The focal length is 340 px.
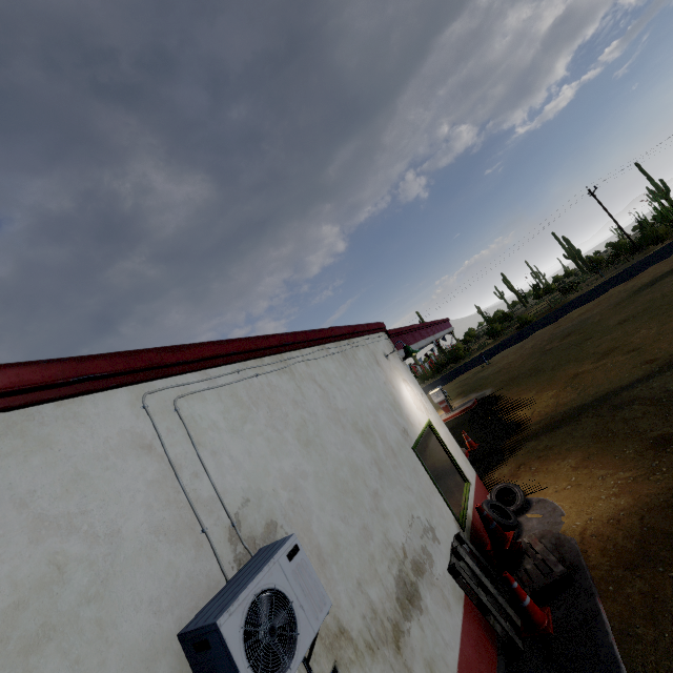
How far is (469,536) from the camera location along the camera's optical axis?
575 centimetres

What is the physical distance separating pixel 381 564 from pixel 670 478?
5366mm

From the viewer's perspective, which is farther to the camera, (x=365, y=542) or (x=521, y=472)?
(x=521, y=472)

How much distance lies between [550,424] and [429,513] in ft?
23.6

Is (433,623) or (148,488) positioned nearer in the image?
(148,488)

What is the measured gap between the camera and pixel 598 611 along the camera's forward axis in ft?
13.8

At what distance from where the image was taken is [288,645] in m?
2.05

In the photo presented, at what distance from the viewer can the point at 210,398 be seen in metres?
3.10

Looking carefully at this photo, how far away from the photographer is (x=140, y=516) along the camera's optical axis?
214cm

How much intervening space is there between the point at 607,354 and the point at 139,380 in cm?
1596

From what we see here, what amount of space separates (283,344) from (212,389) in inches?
54.3

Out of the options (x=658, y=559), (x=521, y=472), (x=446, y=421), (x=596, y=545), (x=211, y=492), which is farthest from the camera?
(x=446, y=421)

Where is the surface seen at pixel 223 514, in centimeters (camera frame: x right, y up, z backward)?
(-86, -136, -257)

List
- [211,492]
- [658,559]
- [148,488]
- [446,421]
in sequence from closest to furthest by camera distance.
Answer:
[148,488] → [211,492] → [658,559] → [446,421]

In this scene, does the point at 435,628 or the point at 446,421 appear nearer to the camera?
the point at 435,628

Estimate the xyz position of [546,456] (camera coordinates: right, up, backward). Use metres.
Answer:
(5.28, -3.03, -8.48)

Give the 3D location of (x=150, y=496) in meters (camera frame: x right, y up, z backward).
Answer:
(-1.24, -1.07, -2.25)

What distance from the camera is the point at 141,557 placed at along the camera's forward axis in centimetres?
202

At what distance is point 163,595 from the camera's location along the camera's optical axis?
200cm

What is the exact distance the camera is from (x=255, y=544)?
8.66 ft

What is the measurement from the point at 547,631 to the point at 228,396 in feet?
16.5

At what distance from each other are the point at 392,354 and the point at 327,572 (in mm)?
5535

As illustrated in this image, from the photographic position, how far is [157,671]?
1.80 metres
